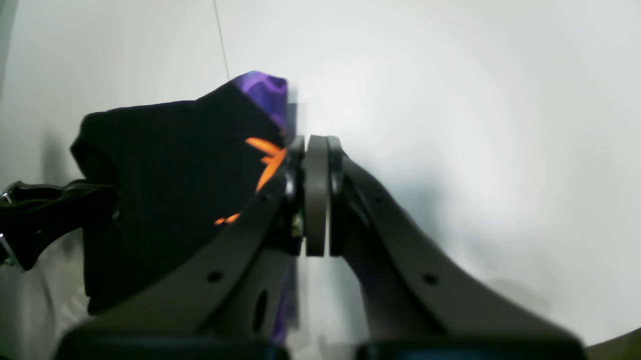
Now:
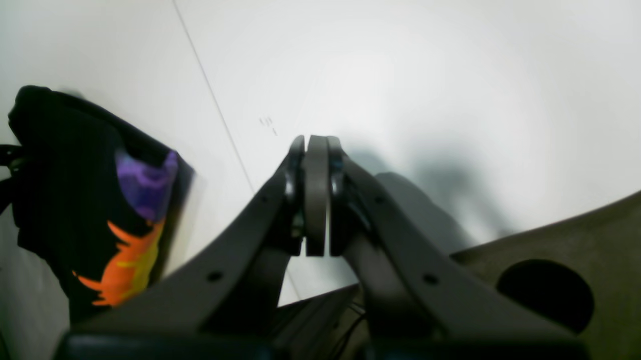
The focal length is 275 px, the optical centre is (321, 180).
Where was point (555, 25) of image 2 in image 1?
[531, 210]
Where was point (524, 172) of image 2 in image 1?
hidden
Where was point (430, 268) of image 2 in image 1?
on the gripper
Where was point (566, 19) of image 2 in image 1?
[540, 207]
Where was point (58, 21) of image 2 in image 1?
[112, 59]
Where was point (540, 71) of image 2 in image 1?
[515, 242]
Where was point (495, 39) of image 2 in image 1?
[486, 206]
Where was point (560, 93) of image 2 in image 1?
[527, 262]
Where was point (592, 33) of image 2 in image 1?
[556, 224]
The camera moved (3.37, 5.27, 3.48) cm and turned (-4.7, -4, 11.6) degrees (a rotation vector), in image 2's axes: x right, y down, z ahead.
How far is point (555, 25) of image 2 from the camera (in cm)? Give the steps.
In image 1: (531, 210)
Lens distortion: small
Corrected for the turn = (531, 210) rotated by (4.7, 4, -11.6) degrees = (563, 141)
Disparity in y = 141 - 25 = 116 px
Pixels from centre = 141 - 180 = -39 px
Depth = (focal length * move down - pixels from centre * move ahead) / disparity = (275 * 5.27 - (-39) * 3.48) / 116 = (1449.25 - (-135.72)) / 116 = 1584.97 / 116 = 13.7 cm
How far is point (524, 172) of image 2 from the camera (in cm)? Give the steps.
In image 1: hidden, so can't triangulate
Depth by eye ~ 13.9 cm
